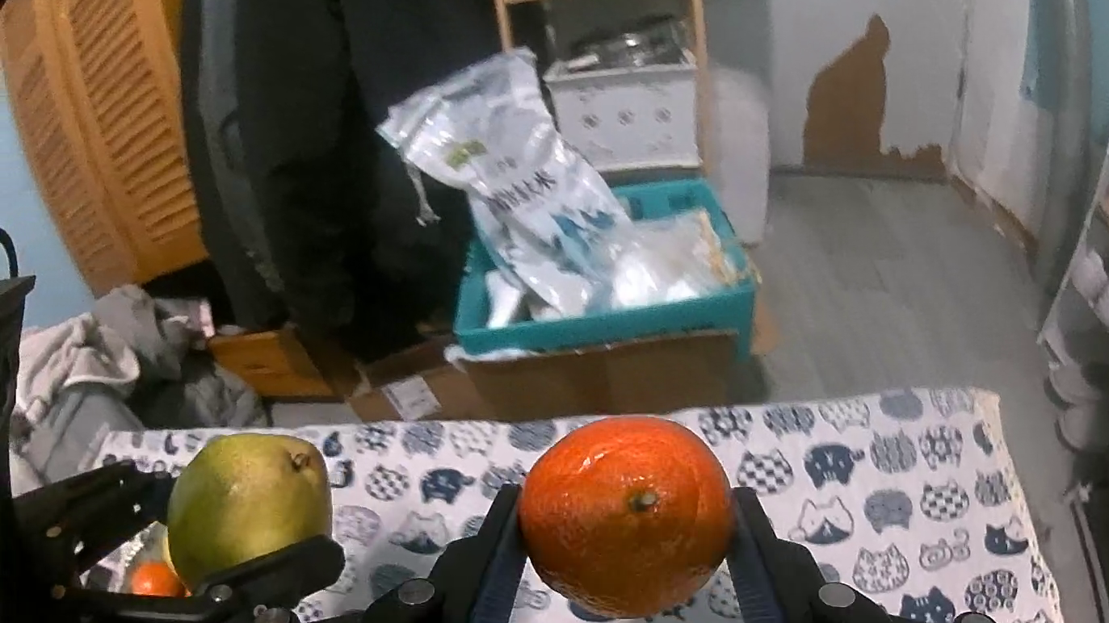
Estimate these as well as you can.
From the image, the width of the small orange located at [626, 507] is estimated at 4.5 cm.
The vector from the small orange located at [626, 507] to the yellow-green fruit located at [253, 492] has a length of 11.6 cm.
